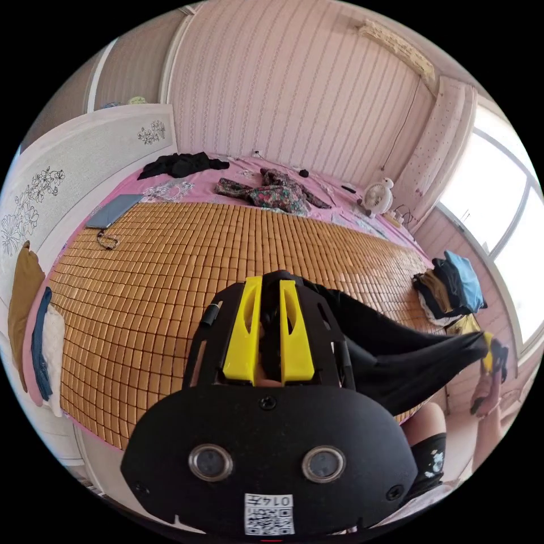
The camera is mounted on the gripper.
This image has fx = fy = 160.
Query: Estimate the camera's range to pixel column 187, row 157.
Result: 83.3 centimeters.
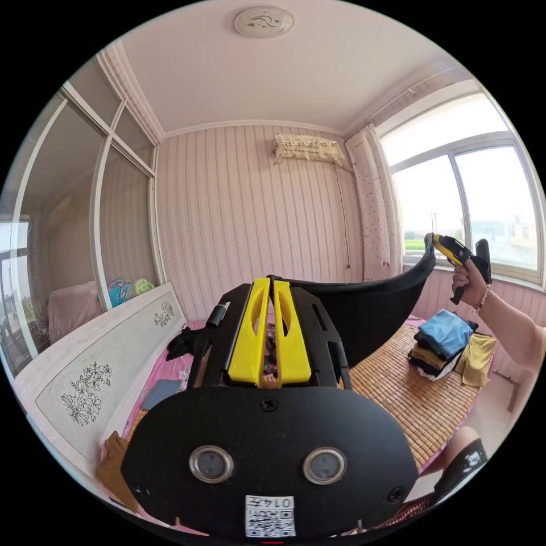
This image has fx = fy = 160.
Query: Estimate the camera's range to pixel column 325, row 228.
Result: 196.4 centimeters.
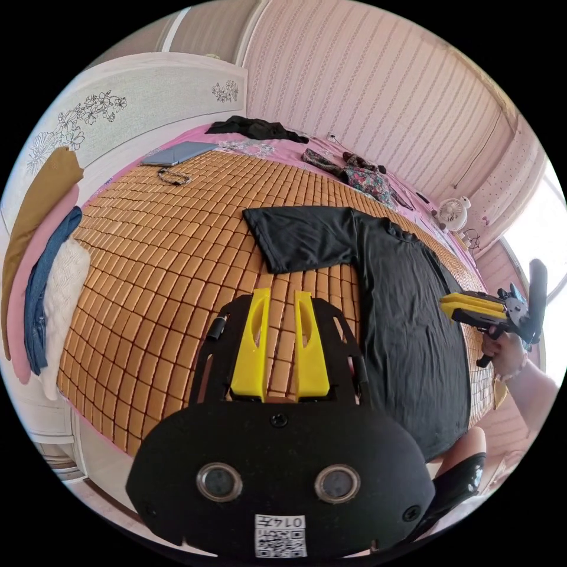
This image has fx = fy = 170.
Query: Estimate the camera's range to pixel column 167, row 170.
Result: 33.9 centimeters.
